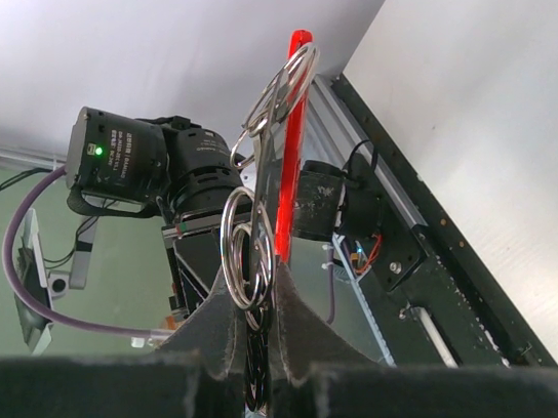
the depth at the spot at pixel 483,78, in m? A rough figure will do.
0.47 m.

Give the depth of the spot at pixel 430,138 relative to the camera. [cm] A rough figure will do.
Somewhere near 53 cm.

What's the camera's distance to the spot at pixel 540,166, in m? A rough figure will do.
Maybe 0.41 m.

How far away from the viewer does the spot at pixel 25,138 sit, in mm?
About 711 mm from the camera.

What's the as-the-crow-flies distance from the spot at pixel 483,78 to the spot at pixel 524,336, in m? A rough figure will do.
Roughly 0.26 m in a straight line.

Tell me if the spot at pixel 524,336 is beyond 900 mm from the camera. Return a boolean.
false

